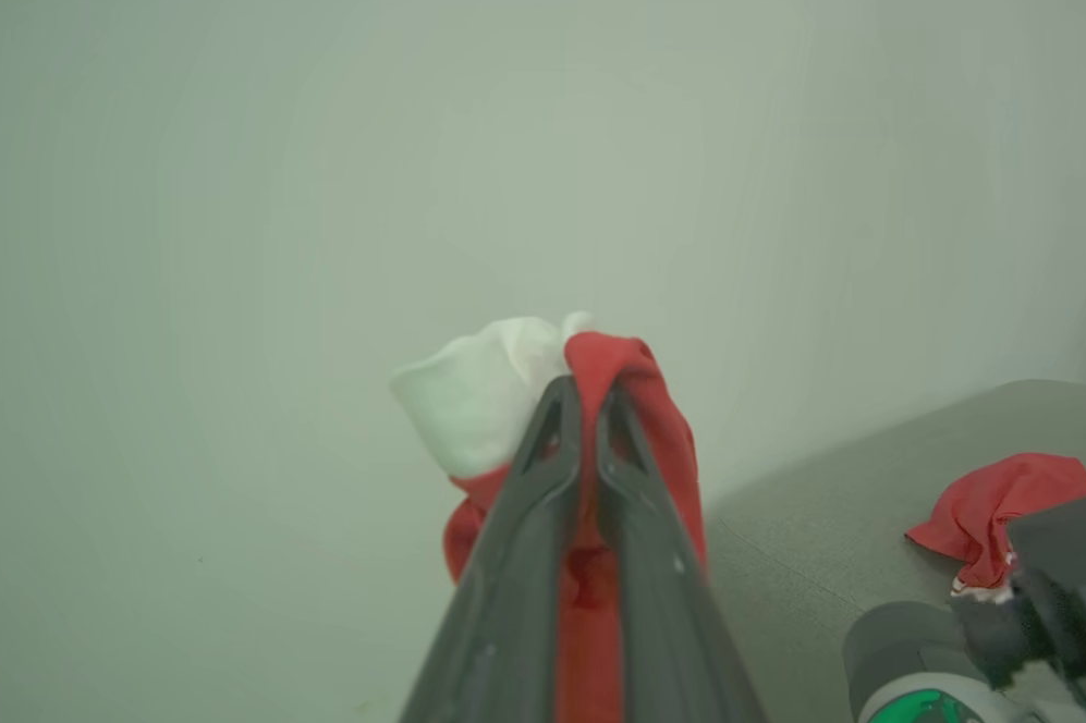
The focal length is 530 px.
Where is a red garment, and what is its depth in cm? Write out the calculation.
Location: (1002, 500)
Endpoints: (953, 559), (1055, 455)
Size in the image = sqrt((1055 - 953)^2 + (559 - 455)^2) = 146 px
Real size: about 13.9 cm
Depth = focal length * real size / size in the image = 530 * 13.9 / 146 = 50.5 cm
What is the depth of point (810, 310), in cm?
74.6
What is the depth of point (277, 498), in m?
0.455
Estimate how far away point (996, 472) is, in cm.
50.2
